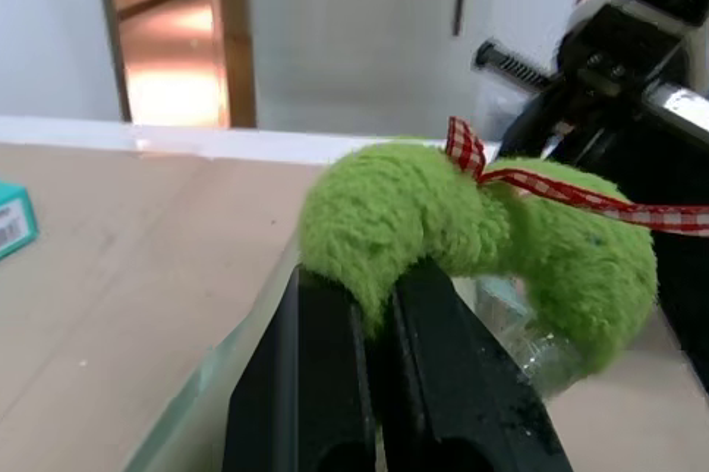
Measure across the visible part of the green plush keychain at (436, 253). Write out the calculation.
Physical span ~ 5.8 cm
Opposite edges: (303, 202), (636, 332)
Span in the image = sqrt((636 - 303)**2 + (332 - 202)**2) = 357 px
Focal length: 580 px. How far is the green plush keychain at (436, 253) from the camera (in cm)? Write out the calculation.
Depth = focal length * physical span / span in the image = 580 * 5.8 / 357 = 9.4 cm
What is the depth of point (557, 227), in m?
0.096
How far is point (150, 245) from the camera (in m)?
0.462
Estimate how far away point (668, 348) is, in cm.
35.4
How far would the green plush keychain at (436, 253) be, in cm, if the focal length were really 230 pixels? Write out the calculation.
Depth = focal length * physical span / span in the image = 230 * 5.8 / 357 = 3.7 cm
